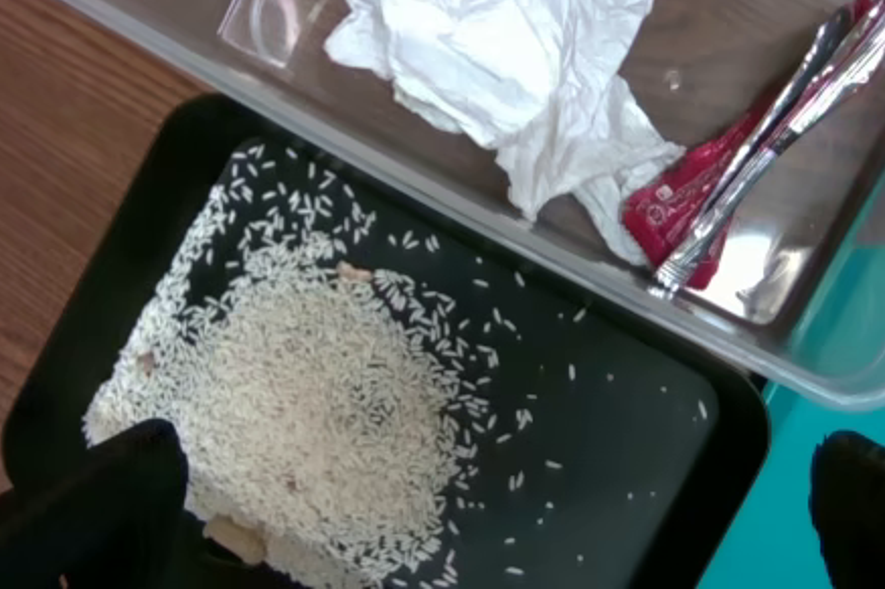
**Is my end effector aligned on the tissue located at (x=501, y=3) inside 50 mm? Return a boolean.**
true

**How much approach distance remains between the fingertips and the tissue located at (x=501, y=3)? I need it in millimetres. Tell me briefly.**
210 mm.

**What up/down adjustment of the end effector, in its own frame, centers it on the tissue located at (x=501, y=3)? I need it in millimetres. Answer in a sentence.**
Move the gripper 36 mm up.

